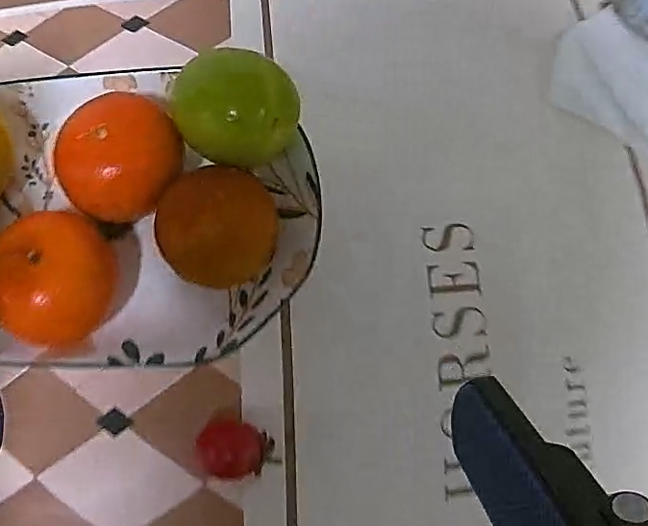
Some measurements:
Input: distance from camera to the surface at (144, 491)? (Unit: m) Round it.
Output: 0.26
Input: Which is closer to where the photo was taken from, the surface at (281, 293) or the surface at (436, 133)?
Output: surface at (281, 293)
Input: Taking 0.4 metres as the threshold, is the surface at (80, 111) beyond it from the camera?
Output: No
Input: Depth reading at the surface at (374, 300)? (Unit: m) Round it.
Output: 0.30
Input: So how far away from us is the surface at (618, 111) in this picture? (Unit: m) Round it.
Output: 0.35
